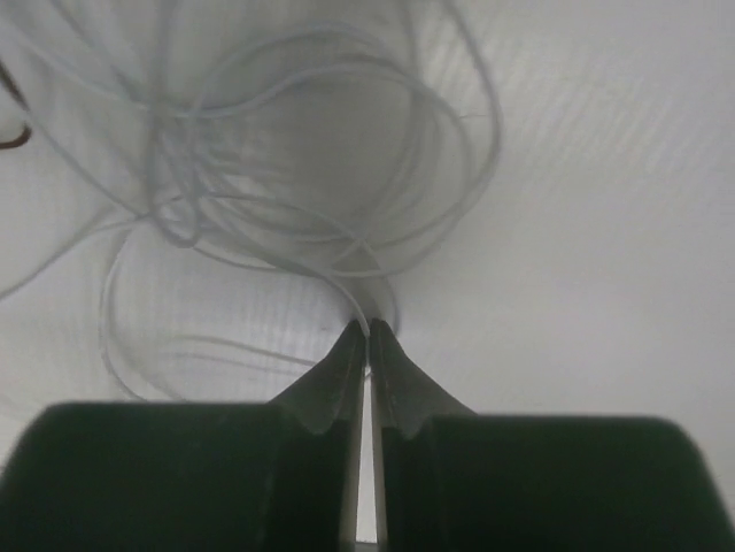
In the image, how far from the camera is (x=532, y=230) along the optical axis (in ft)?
0.449

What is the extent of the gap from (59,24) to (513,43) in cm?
10.6

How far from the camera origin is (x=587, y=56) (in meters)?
0.112

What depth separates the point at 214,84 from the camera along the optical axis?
0.109 m

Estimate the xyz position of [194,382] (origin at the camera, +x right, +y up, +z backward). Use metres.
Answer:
(-0.063, -0.036, -0.161)

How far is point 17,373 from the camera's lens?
15.3 cm

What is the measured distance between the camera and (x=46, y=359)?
0.495ft

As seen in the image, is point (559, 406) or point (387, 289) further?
point (559, 406)

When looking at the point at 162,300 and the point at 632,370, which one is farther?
the point at 632,370

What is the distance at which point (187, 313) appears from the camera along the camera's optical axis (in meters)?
0.144

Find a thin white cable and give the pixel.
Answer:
(299, 173)

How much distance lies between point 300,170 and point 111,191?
0.170 feet

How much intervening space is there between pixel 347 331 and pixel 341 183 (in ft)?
0.136

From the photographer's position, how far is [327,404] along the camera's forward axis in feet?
0.264

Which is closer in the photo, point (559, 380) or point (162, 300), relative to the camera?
point (162, 300)

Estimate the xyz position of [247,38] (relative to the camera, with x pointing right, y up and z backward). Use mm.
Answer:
(-28, 57, -104)

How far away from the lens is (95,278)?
13.6 centimetres
